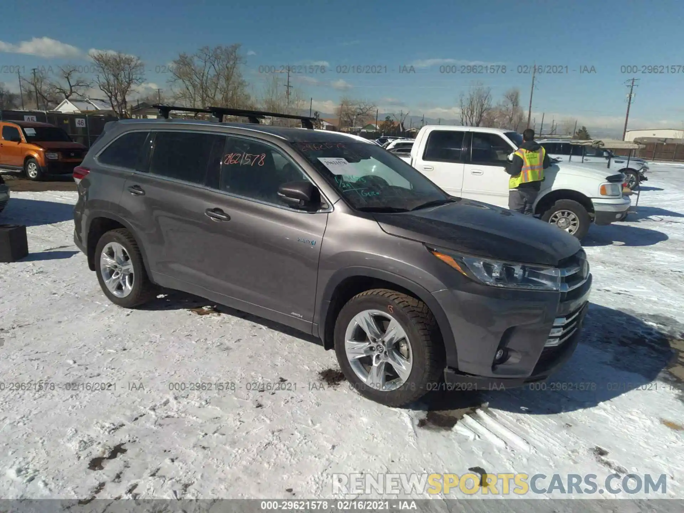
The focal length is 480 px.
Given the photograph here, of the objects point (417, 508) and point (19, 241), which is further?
point (19, 241)

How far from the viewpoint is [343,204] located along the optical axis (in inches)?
130

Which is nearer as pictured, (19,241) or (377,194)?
(377,194)

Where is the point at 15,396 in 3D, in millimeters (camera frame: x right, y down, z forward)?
(-2188, 936, 3189)

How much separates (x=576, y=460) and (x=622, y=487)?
0.85 ft

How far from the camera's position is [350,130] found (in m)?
54.7

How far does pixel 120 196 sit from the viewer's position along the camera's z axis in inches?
174

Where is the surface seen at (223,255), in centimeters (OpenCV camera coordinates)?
(-94, 0, 379)

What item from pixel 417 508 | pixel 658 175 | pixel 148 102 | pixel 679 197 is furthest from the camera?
pixel 148 102

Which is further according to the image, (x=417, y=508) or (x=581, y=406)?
(x=581, y=406)

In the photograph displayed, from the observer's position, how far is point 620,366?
13.1ft

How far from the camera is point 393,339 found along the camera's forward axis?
122 inches

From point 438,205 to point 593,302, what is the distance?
273 centimetres

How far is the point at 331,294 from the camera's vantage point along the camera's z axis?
3.30 m

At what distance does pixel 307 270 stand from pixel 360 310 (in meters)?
0.49

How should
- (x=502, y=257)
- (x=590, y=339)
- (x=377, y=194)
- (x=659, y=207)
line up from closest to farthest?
(x=502, y=257) < (x=377, y=194) < (x=590, y=339) < (x=659, y=207)

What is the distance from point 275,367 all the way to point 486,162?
6.43m

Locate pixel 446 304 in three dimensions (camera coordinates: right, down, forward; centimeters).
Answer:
(63, 29, 286)

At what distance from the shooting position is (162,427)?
2936 mm

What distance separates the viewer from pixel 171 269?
4176mm

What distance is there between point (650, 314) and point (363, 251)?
3.84 metres

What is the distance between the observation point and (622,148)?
18750 mm

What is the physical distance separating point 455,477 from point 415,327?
859 mm
